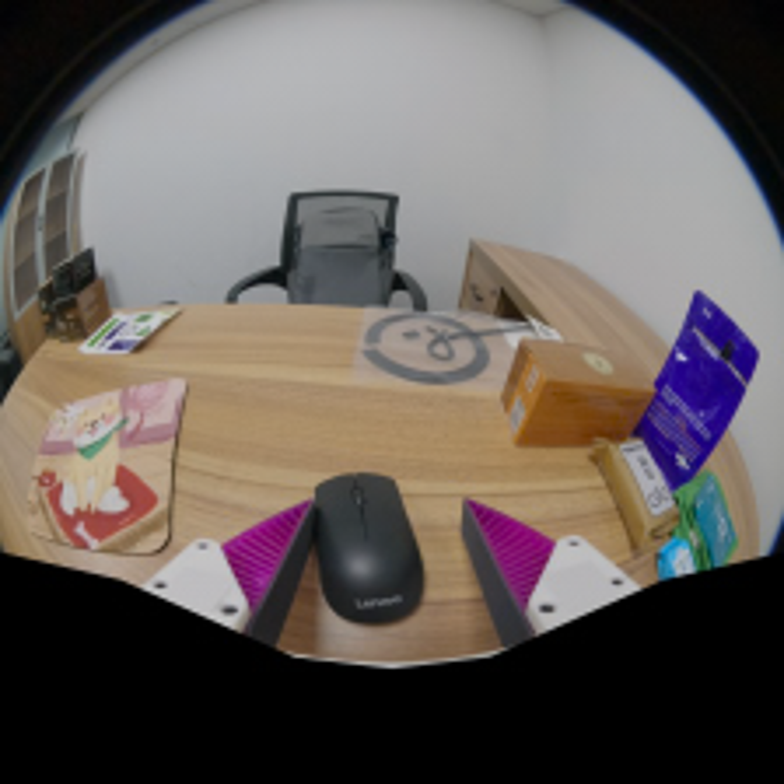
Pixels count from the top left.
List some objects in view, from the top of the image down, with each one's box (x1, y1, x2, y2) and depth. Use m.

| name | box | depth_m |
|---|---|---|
| black office chair | [224, 192, 427, 312] | 0.920 |
| transparent plastic sheet | [354, 308, 542, 392] | 0.371 |
| brown cardboard box | [500, 340, 654, 444] | 0.223 |
| black computer mouse | [315, 472, 424, 623] | 0.134 |

